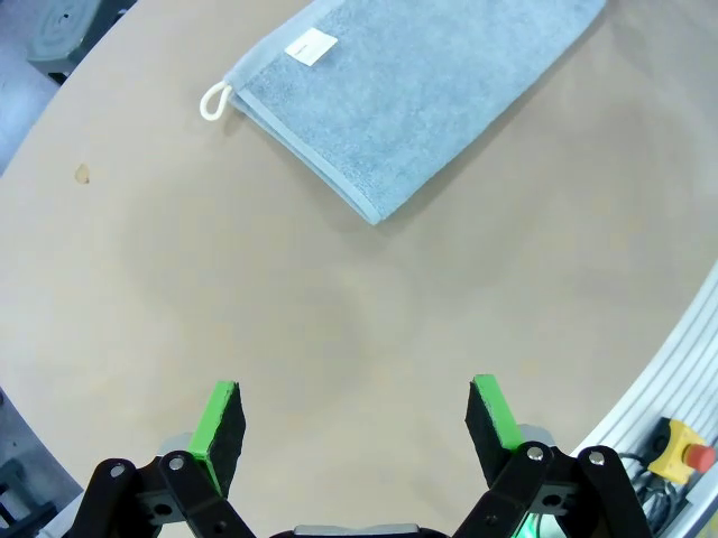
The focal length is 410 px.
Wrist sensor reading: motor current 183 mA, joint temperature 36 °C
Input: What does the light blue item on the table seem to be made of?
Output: It seems to be made of soft terry cloth.
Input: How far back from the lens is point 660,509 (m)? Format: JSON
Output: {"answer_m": 0.443}
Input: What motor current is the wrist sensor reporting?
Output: The wrist sensor reports a motor current of 183 mA.
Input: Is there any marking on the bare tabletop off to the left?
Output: A small brownish spot
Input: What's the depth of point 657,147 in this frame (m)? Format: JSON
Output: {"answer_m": 0.298}
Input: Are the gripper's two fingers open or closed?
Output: The fingers are open, with a wide gap between them.
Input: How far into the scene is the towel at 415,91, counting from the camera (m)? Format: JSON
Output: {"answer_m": 0.295}
